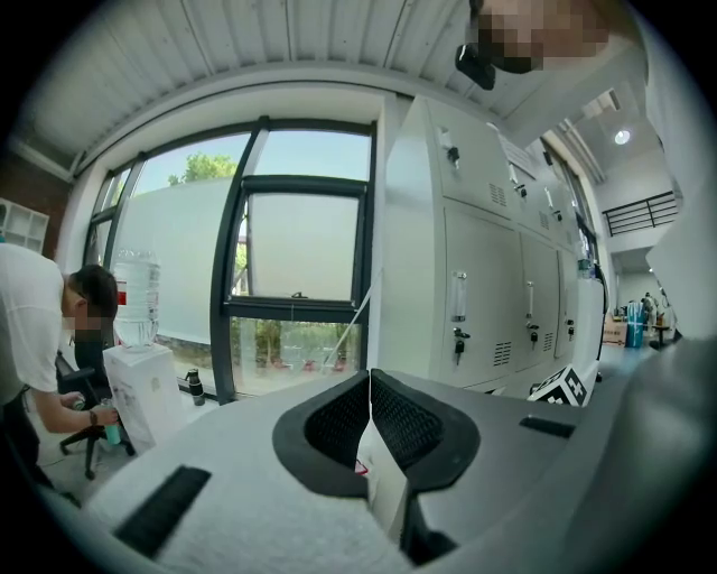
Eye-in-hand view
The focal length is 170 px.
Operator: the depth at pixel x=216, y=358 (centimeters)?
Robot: 81.7 cm
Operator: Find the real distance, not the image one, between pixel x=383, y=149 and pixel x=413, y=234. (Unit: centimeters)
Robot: 74.9 cm
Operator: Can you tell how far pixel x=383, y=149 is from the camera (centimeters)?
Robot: 80.8 cm
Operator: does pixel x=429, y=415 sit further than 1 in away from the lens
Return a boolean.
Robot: true
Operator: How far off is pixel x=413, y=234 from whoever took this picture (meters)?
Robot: 0.431 m
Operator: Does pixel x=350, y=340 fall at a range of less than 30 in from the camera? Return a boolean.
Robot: false
